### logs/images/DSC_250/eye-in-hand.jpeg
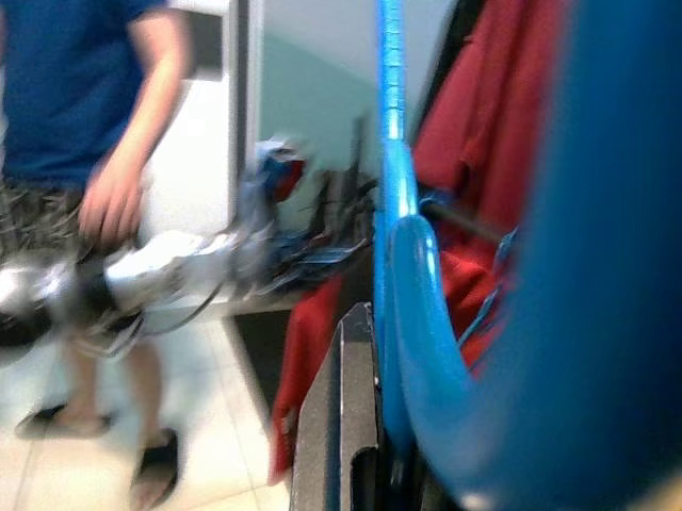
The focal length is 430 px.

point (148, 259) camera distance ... 37 cm
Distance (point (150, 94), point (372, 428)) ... 87 cm
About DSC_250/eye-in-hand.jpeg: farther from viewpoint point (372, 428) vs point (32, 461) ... point (32, 461)
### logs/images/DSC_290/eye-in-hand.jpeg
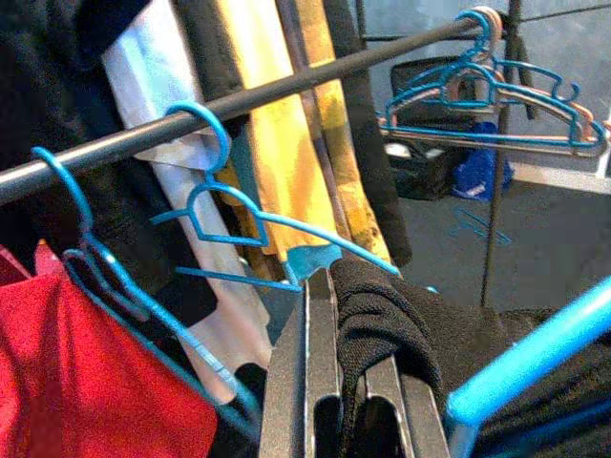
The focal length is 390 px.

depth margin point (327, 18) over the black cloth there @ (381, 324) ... 33 cm
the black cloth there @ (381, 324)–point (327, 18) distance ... 41 cm
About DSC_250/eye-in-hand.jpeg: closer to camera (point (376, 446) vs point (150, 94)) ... point (376, 446)
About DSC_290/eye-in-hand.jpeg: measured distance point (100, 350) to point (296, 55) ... 34 cm
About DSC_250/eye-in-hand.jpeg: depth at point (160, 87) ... 81 cm
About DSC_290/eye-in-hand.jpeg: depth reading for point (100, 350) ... 36 cm
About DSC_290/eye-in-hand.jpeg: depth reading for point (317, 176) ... 42 cm
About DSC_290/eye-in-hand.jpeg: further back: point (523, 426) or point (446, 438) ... point (523, 426)
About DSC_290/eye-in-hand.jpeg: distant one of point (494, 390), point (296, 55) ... point (296, 55)
